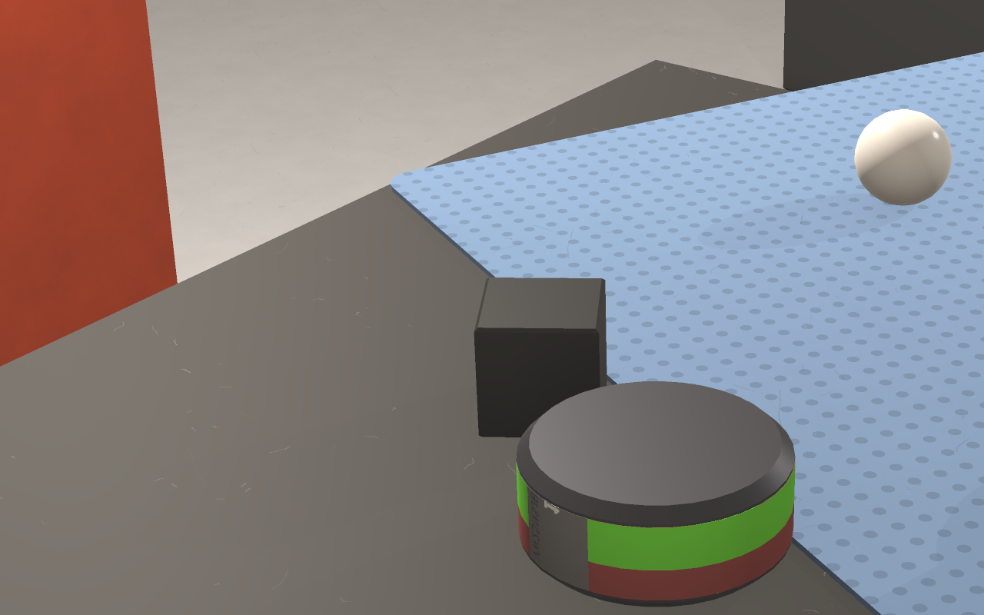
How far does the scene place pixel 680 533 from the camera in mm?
618

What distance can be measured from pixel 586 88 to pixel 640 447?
270.7cm

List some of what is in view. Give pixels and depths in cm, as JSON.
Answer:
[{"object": "cube", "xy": [536, 348], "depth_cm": 71.7}, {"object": "can", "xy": [656, 493], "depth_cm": 62.5}]

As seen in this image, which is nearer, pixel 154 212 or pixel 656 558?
pixel 656 558

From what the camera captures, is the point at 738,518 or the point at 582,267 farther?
the point at 582,267

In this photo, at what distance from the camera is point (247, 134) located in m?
3.206

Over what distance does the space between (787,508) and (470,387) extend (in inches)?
6.34

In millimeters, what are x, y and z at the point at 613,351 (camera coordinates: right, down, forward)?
(45, 16, 785)

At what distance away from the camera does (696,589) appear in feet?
2.059

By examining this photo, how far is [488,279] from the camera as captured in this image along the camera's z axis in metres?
0.751

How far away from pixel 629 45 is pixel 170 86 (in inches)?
29.45

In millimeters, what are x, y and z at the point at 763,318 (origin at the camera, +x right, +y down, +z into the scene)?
(102, 4, 804)

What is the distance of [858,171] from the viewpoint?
2.915ft

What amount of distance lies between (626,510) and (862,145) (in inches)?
12.30

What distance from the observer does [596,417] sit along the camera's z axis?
667 mm

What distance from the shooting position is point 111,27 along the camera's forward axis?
6.300 feet

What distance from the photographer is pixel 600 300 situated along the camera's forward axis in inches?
28.89

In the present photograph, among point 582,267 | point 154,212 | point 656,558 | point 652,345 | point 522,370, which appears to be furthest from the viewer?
point 154,212
